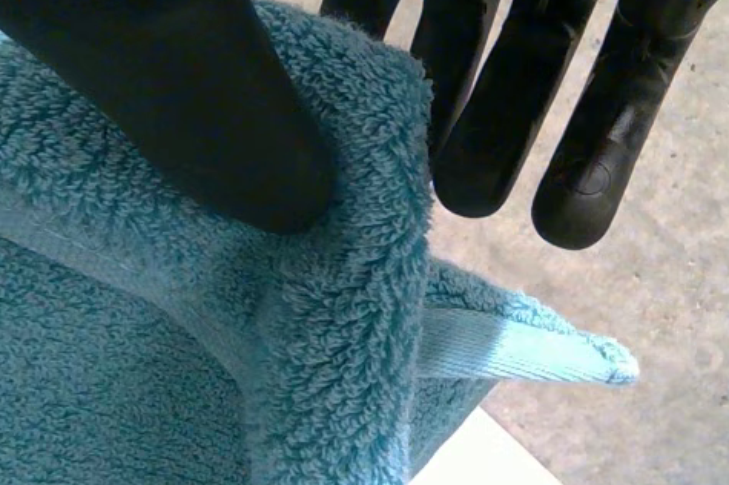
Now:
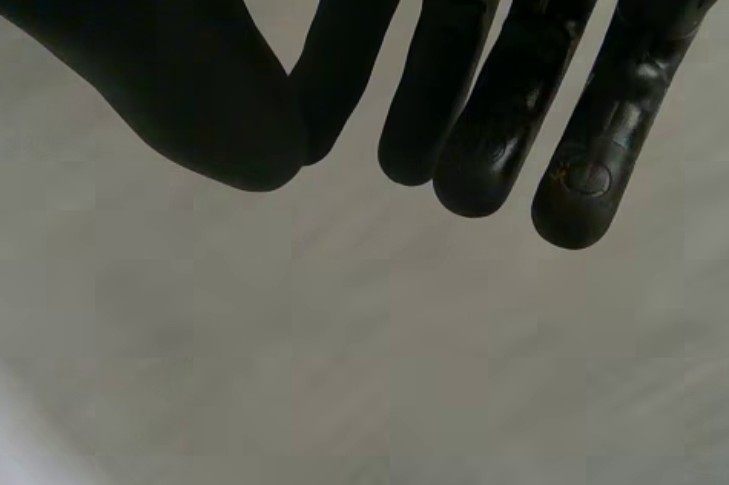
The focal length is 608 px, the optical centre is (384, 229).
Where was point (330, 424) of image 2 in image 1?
[672, 372]
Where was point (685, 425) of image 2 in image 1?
out of view
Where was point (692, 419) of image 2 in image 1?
out of view
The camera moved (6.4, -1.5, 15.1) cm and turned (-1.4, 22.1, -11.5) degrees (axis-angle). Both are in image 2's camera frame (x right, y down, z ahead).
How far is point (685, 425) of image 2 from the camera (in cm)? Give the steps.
Match in image 1: out of view, so can't triangulate
Depth: about 62.7 cm
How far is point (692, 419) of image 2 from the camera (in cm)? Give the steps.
Match in image 1: out of view, so can't triangulate
Depth: about 62.6 cm
